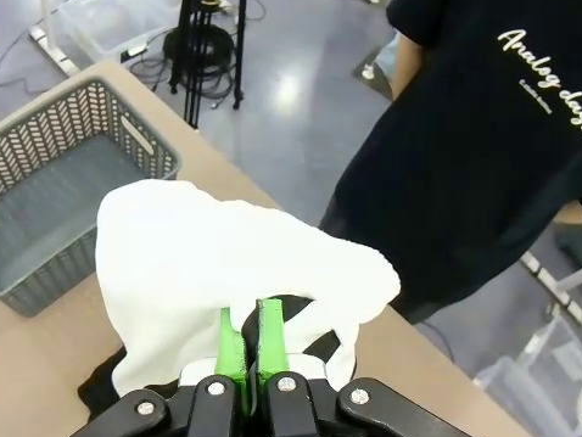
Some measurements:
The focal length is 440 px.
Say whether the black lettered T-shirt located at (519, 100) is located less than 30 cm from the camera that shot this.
No.
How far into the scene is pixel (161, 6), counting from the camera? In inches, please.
79.8
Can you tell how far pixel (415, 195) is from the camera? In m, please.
0.650
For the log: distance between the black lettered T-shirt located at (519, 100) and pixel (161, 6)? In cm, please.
206.2
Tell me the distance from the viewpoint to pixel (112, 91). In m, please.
0.596
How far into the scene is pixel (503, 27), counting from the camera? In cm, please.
42.4
